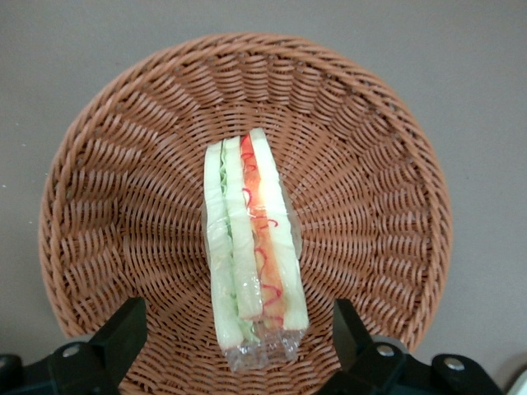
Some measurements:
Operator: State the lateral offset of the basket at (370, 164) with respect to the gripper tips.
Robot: Right 9.9 centimeters
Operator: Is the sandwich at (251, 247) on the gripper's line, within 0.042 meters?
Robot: Yes
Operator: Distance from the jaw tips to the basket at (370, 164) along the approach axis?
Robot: 10.9 centimeters
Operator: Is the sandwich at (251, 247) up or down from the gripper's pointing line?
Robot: Up
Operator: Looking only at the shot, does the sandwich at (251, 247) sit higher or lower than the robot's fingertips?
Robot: Higher
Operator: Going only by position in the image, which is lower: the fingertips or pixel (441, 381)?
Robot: Pixel (441, 381)
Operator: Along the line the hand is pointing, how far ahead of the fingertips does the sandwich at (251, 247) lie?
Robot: 1.5 centimeters
